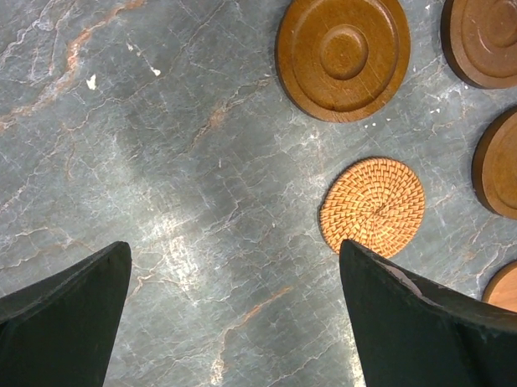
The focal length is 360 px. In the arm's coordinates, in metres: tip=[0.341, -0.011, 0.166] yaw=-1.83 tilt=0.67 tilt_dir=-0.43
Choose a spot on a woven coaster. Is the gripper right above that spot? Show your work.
Woven coaster: pixel (371, 214)
Where the gripper would land: (210, 183)
Offset right in the image ≈ 0.143 m
Offset up in the image ≈ -0.032 m
Image right, in the arm's axes = (cos(yaw), sin(yaw)) = (cos(-1.83), sin(-1.83)) = (-0.256, -0.967)
Image up, in the arm's axes = (-sin(yaw), cos(yaw)) = (0.967, -0.256)
Move = offset right · image right + offset up · image up = 0.143 · (-0.256, -0.967) + (-0.032) · (0.967, -0.256) = (-0.068, -0.130) m
New position = tip + move = (0.341, -0.011) + (-0.068, -0.130) = (0.273, -0.141) m
Distance to move = √((-0.068)² + (-0.130)²) = 0.147 m
Lined up (within 0.02 m)? 0.147 ≥ 0.02, so no
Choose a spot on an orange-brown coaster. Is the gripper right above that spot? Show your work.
Orange-brown coaster: pixel (502, 33)
Where the gripper would land: (210, 183)
Offset right in the image ≈ 0.247 m
Offset up in the image ≈ 0.120 m
Image right, in the arm's axes = (cos(yaw), sin(yaw)) = (cos(-1.83), sin(-1.83)) = (-0.256, -0.967)
Image up, in the arm's axes = (-sin(yaw), cos(yaw)) = (0.967, -0.256)
Move = offset right · image right + offset up · image up = 0.247 · (-0.256, -0.967) + 0.120 · (0.967, -0.256) = (0.053, -0.270) m
New position = tip + move = (0.341, -0.011) + (0.053, -0.270) = (0.394, -0.281) m
Distance to move = √(0.053² + (-0.270)²) = 0.275 m
Lined up (within 0.02 m)? 0.275 ≥ 0.02, so no
